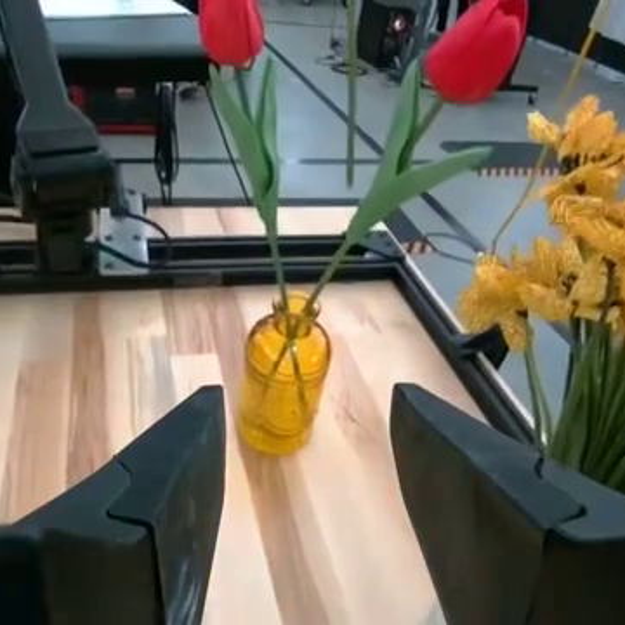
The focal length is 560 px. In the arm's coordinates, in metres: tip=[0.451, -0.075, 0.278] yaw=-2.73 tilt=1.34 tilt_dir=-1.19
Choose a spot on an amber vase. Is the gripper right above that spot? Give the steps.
Amber vase: pixel (289, 353)
Spot straight below the gripper: below the picture
Offset right in the picture ≈ 0.032 m
Offset up in the picture ≈ 0.247 m
Picture right, in the arm's axes = (cos(yaw), sin(yaw)) = (cos(-2.73), sin(-2.73)) = (-0.916, -0.400)
Picture up, in the arm's axes = (-sin(yaw), cos(yaw)) = (0.400, -0.916)
Move = offset right × picture right + offset up × picture up = 0.032 × (-0.916, -0.400) + 0.247 × (0.400, -0.916) = (0.069, -0.239) m
New position = tip + move = (0.451, -0.075) + (0.069, -0.239) = (0.520, -0.314) m
Length of the move = √(0.069² + (-0.239)²) = 0.249 m
Lined up (within 0.02 m)? 0.249 ≥ 0.02, so no
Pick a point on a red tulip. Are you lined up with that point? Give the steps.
Red tulip: pixel (235, 28)
Spot straight below the gripper: below the picture
Offset right in the picture ≈ -0.025 m
Offset up in the picture ≈ 0.225 m
Picture right, in the arm's axes = (cos(yaw), sin(yaw)) = (cos(-2.73), sin(-2.73)) = (-0.916, -0.400)
Picture up, in the arm's axes = (-sin(yaw), cos(yaw)) = (0.400, -0.916)
Move = offset right × picture right + offset up × picture up = -0.025 × (-0.916, -0.400) + 0.225 × (0.400, -0.916) = (0.113, -0.196) m
New position = tip + move = (0.451, -0.075) + (0.113, -0.196) = (0.564, -0.271) m
Length of the move = √(0.113² + (-0.196)²) = 0.226 m
Lined up (within 0.02 m)? 0.226 ≥ 0.02, so no
